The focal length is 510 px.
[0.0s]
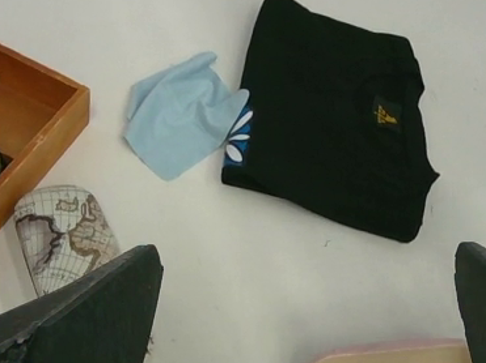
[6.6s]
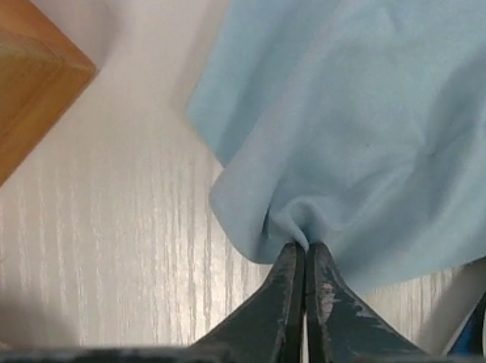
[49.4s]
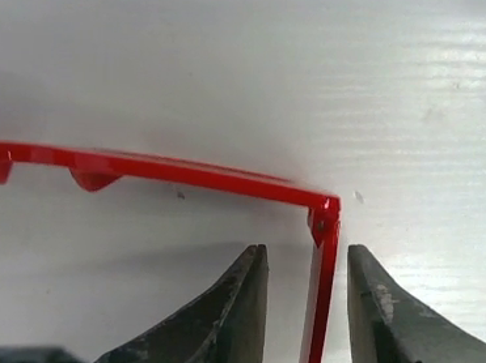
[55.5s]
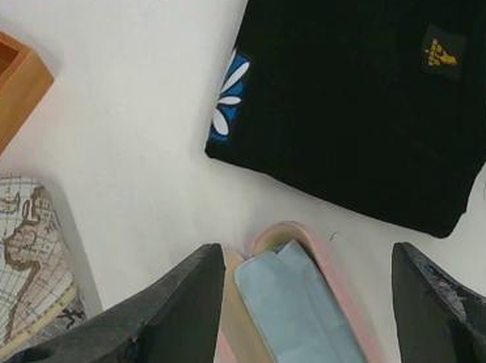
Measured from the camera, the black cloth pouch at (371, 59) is 40.4 centimetres away.
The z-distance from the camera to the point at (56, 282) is 34.4 centimetres.
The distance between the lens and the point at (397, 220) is 38.1 centimetres.
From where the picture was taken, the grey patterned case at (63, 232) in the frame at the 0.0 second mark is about 38.9 centimetres away.
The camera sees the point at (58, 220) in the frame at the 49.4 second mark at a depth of 15.4 centimetres.
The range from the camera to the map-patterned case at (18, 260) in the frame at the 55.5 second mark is 34.3 centimetres.
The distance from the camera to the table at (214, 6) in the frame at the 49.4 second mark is 14.8 centimetres.
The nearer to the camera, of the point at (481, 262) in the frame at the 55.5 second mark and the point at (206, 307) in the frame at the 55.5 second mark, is the point at (206, 307) in the frame at the 55.5 second mark.
